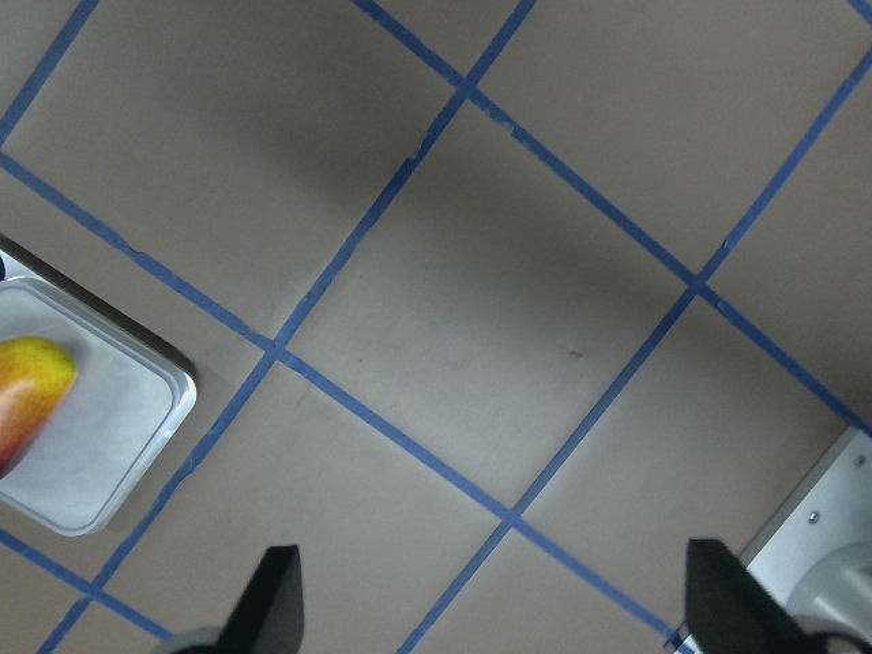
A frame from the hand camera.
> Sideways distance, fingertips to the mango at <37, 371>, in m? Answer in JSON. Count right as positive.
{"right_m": -0.264}
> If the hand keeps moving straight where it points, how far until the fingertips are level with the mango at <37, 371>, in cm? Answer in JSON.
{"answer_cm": 23.1}
